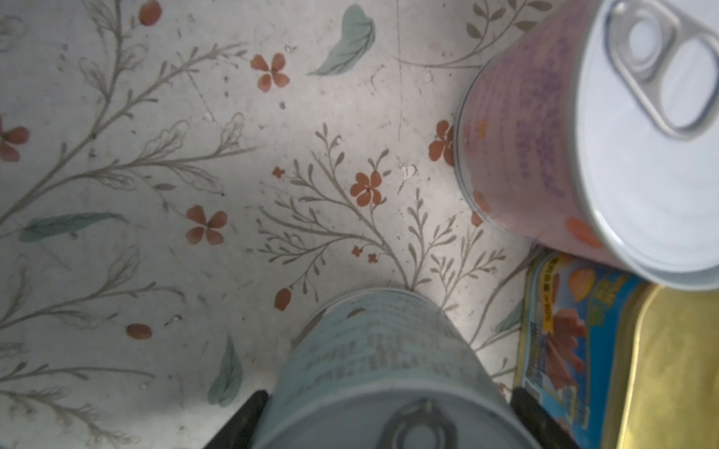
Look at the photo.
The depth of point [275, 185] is 11.4 centimetres.
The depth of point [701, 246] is 6.5 centimetres.
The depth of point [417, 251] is 12.1 centimetres.
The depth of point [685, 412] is 8.4 centimetres.
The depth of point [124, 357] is 11.6 centimetres.
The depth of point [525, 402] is 8.1 centimetres.
